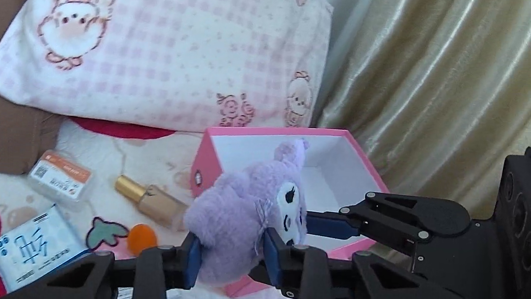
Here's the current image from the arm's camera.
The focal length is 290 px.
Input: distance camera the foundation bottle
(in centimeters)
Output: 38.7 cm.
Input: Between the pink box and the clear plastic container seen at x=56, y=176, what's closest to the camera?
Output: The clear plastic container.
